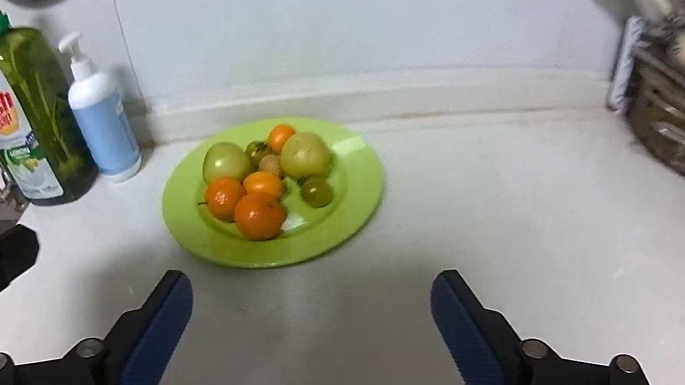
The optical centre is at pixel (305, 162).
Determine the vector, in millimetres, from the camera's origin to the green dish-soap bottle, with components along x right, y down, z forward. (-311, -101, 281)
